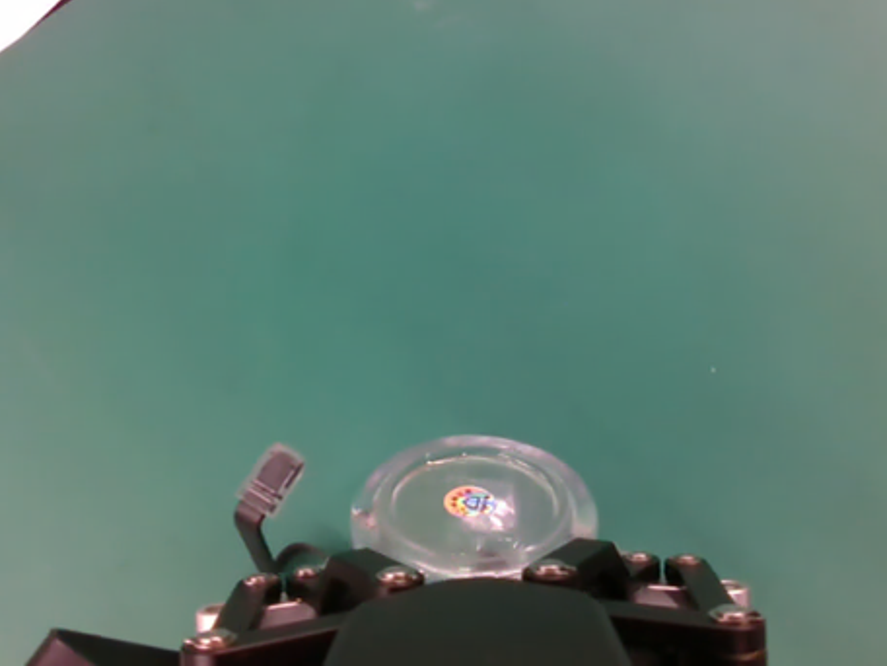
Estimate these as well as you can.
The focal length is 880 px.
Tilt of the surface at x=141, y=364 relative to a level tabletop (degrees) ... 0
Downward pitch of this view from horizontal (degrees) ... 69
